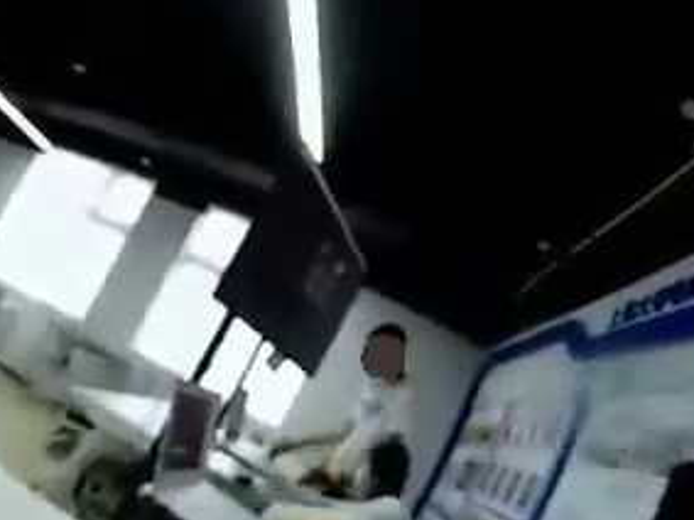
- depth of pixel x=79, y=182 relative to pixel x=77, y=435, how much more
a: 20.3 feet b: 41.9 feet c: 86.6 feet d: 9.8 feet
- d: 9.8 feet
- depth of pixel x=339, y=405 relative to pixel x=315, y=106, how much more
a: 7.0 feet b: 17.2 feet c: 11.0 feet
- a: 7.0 feet
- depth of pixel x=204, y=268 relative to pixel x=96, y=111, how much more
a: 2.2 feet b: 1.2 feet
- a: 2.2 feet
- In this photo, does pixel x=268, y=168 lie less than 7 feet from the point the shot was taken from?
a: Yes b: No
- b: No
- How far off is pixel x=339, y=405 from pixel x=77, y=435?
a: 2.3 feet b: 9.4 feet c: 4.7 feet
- b: 9.4 feet
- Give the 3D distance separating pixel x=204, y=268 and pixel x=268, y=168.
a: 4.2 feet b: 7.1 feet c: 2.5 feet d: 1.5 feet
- a: 4.2 feet
